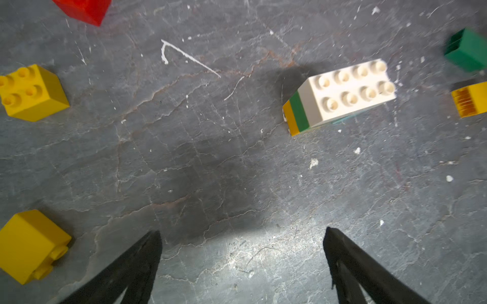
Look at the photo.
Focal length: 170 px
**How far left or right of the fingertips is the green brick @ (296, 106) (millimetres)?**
It comes to 47 millimetres to the right.

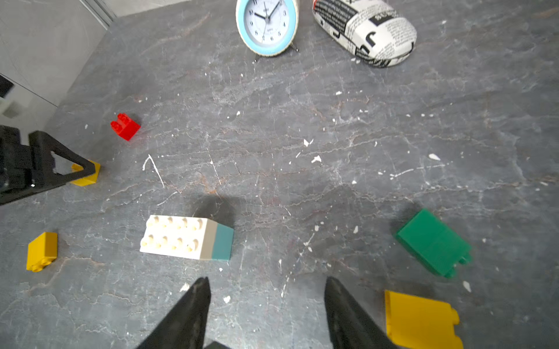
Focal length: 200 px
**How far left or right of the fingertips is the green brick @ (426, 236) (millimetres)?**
It comes to 126 millimetres to the right.

